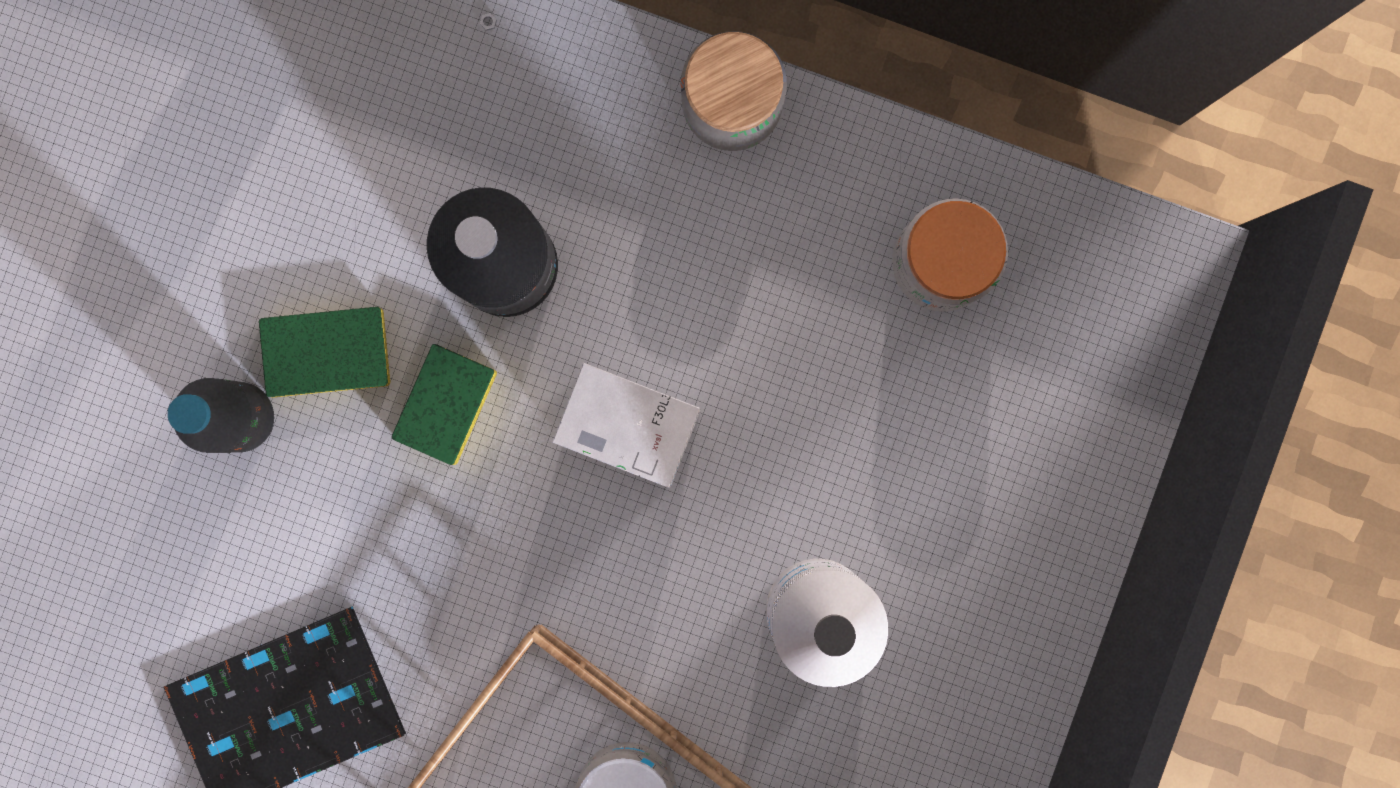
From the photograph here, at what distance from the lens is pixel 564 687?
2291 mm

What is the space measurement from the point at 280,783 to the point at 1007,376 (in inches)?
27.67

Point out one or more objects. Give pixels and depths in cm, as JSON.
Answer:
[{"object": "bottle", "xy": [492, 252], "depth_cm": 200.5}]

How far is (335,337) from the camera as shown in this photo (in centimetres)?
227.1

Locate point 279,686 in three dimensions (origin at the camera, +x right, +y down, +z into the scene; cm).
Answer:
(-35.4, 24.6, 227.6)

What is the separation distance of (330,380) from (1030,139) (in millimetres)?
1156

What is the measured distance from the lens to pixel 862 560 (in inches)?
90.25

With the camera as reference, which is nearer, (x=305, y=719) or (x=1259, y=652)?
(x=305, y=719)

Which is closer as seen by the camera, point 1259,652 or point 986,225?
point 986,225

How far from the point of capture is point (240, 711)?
2.276 meters

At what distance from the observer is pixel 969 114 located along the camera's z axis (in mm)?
3150

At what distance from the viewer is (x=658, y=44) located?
230.1 cm

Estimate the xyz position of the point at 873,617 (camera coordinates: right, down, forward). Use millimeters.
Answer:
(131, 168, 2039)

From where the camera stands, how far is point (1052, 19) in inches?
110.60

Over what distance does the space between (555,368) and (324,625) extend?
291 millimetres

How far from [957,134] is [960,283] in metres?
0.193

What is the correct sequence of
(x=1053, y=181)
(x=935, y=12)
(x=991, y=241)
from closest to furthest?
(x=991, y=241) → (x=1053, y=181) → (x=935, y=12)

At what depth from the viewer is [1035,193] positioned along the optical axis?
7.540 feet
